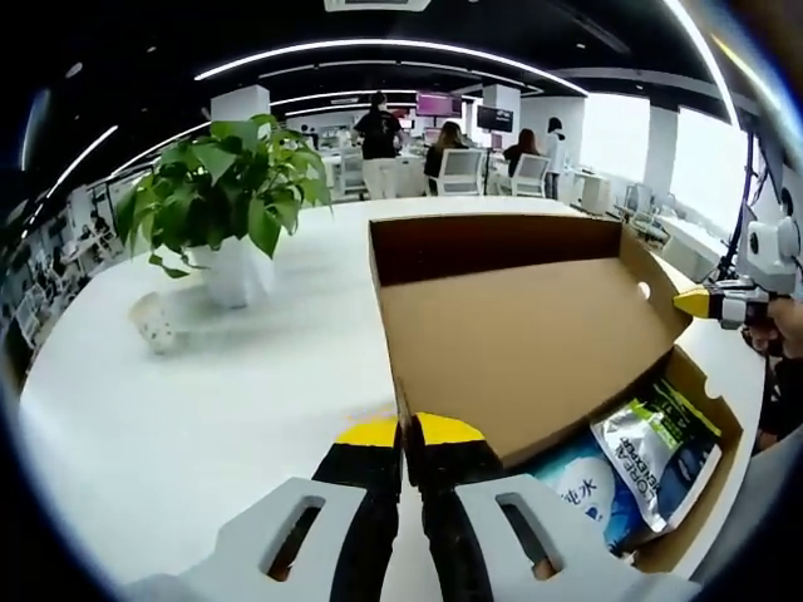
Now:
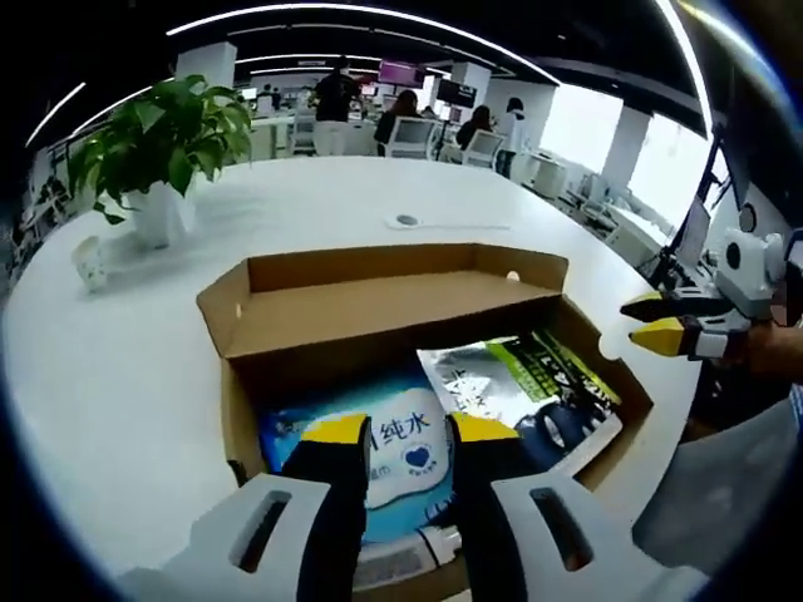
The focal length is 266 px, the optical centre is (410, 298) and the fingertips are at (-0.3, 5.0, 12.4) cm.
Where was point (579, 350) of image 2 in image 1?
[687, 393]
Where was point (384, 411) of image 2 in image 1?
[561, 484]
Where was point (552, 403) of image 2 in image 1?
[680, 447]
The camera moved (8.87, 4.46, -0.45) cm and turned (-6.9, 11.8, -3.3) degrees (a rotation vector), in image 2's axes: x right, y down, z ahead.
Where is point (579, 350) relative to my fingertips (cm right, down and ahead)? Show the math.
Same point in image 1: (687, 393)
Lens distortion: too large to triangulate
Estimated depth ≈ 21.7 cm
Right of the camera ≈ 16.4 cm
Down from the camera ≈ 5.0 cm
Offset = (right, down, depth) − fingertips = (16.4, 5.0, 21.7) − (-0.3, 5.0, 12.4) = (16.7, 0.0, 9.3) cm
Between the fingers? no
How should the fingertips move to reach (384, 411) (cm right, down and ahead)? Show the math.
Same point in image 1: (561, 484)
Lens distortion: too large to triangulate
Estimated depth ≈ 17.2 cm
Right of the camera ≈ -1.8 cm
Down from the camera ≈ 7.9 cm
Offset = (right, down, depth) − fingertips = (-1.8, 7.9, 17.2) − (-0.3, 5.0, 12.4) = (-1.5, 2.9, 4.8) cm
Between the fingers? no
